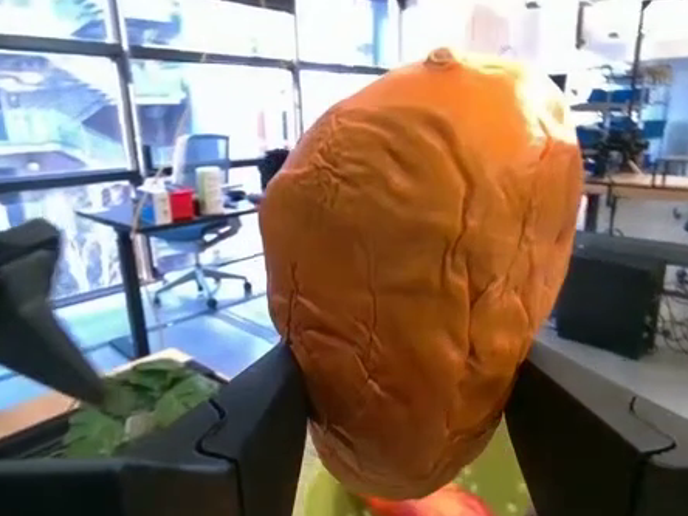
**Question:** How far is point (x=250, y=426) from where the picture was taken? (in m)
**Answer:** 0.066 m

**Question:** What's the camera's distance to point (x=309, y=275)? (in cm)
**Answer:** 8.5 cm

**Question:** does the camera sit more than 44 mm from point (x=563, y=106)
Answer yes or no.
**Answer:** Yes

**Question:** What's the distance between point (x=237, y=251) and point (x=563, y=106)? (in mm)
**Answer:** 4088 mm

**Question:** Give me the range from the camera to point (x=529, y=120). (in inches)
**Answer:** 3.1 in

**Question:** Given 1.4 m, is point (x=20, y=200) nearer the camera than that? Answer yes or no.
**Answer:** No

